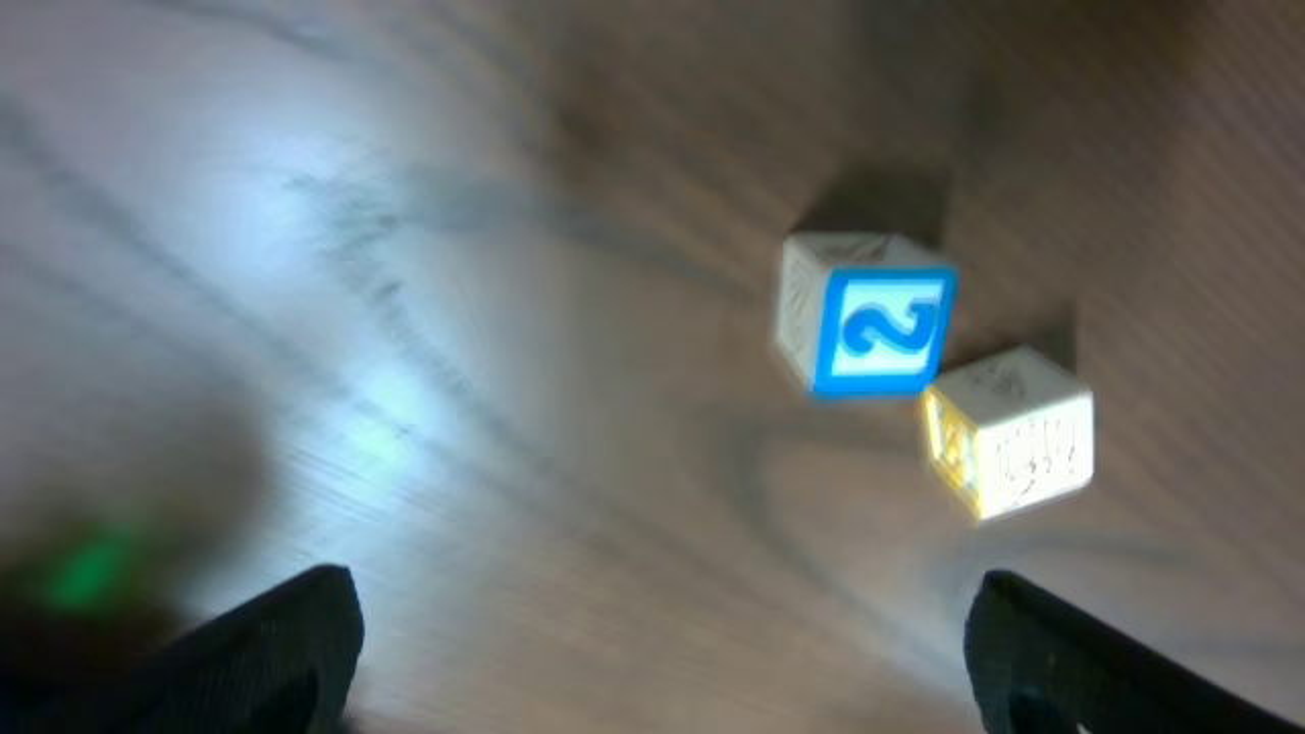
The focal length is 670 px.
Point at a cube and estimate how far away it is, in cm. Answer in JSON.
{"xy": [867, 286], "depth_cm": 13.6}
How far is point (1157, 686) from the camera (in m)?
0.06
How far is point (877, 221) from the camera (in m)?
0.16
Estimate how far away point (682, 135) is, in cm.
14.8
